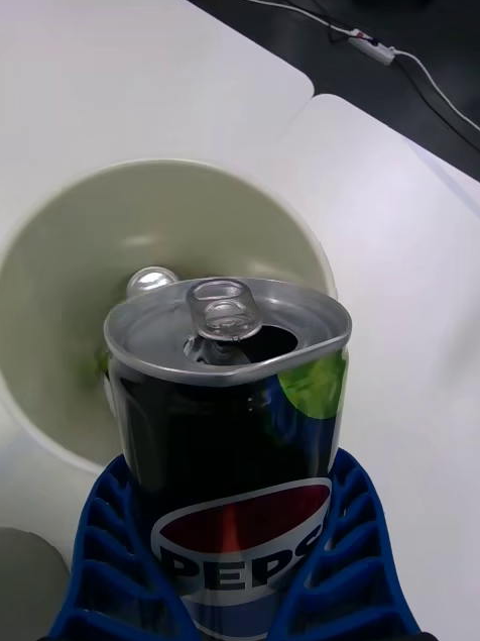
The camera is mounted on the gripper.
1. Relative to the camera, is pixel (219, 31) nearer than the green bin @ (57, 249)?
Nope.
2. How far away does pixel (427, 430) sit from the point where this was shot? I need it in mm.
462 mm.
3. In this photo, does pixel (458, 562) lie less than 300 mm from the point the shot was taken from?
Nope.
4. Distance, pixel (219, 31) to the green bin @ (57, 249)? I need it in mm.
570 mm.
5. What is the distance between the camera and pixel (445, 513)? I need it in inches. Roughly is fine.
17 in.
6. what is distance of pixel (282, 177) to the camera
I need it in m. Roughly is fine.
0.56 m.
